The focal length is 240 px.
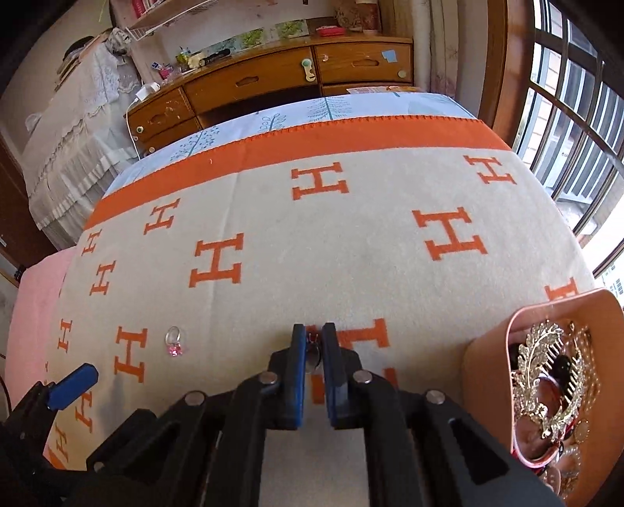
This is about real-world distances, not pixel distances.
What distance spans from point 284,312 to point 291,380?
0.063 m

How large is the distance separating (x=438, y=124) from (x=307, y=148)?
6.52 inches

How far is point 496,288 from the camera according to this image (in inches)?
4.74

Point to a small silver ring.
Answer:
(312, 353)

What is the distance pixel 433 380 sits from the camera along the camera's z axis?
0.105 m

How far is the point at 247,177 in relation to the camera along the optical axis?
0.713 ft

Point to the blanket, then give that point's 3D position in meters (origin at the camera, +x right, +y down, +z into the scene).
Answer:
(351, 250), at (0.025, -0.012, 0.154)

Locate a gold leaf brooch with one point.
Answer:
[546,367]

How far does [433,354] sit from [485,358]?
0.035 metres

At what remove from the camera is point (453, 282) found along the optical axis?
129 mm

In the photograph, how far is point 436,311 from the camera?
0.405 feet

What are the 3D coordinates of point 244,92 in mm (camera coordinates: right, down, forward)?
(-246, -637, 665)

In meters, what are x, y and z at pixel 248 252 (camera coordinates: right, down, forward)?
(-0.046, -0.012, 0.168)

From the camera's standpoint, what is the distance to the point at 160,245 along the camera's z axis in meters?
0.195

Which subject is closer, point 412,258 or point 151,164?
point 412,258

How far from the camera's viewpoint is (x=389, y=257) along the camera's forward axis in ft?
0.478

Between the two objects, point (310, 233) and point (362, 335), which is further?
point (310, 233)

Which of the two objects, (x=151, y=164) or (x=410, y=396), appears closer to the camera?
(x=410, y=396)

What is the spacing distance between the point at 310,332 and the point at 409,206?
0.377ft

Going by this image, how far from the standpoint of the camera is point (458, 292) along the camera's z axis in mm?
125

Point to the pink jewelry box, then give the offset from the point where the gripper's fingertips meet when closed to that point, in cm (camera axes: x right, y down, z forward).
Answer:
(488, 343), offset (7.7, -0.3, -4.8)
